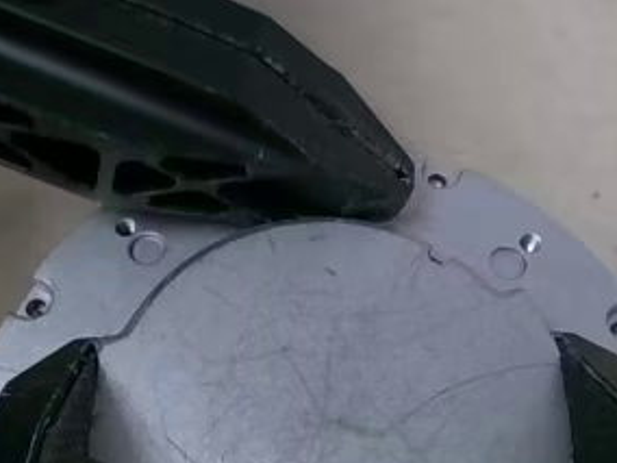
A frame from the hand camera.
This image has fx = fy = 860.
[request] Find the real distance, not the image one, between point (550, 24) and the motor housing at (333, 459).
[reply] About 5 inches
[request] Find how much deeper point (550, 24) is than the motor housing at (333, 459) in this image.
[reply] About 3 inches
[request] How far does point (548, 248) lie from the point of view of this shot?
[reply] About 5 inches
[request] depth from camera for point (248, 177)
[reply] About 4 inches
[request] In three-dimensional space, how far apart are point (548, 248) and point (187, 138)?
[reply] About 2 inches
